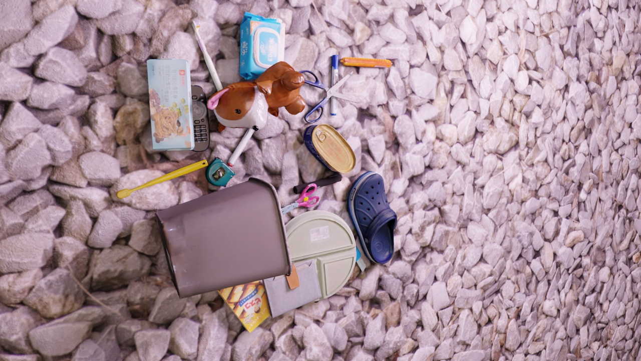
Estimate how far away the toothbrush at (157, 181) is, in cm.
93.2
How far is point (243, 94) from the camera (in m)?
0.879
